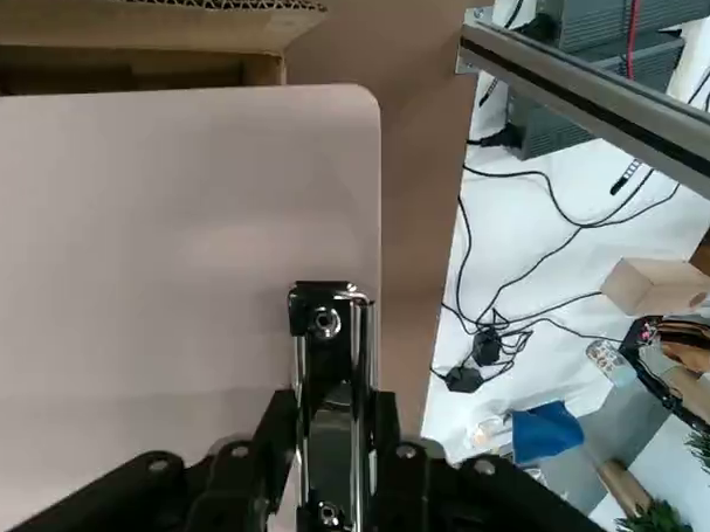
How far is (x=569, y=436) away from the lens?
1.246 meters

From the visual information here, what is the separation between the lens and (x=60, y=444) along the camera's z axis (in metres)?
0.170

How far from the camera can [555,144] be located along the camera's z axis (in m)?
0.649

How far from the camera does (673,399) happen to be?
4.104 feet

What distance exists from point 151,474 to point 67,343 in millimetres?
87

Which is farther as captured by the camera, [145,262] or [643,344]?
[643,344]

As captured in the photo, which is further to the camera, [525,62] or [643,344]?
[643,344]

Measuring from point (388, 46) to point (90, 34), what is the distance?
367mm

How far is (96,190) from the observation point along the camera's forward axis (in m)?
0.149

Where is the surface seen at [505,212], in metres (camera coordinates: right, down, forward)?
(0.260, -0.093, 0.778)

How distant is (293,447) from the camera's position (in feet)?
0.462

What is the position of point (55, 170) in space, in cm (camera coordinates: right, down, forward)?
(-9.7, -3.1, 14.8)

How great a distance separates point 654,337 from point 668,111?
1.123 metres

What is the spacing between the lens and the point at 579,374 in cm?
127.9

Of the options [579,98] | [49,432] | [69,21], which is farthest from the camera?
[579,98]

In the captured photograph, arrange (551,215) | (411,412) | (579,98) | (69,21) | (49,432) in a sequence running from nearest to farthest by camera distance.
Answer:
1. (49,432)
2. (69,21)
3. (579,98)
4. (551,215)
5. (411,412)

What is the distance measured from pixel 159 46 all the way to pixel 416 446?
29.5 centimetres

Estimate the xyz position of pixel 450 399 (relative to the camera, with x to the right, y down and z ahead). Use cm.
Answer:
(23.6, 32.8, 110.8)

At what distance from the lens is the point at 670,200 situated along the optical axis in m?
0.917

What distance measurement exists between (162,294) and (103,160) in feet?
0.155

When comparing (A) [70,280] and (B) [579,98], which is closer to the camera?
(A) [70,280]

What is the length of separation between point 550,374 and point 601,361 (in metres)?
0.133

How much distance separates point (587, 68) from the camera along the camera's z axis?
16.08 inches
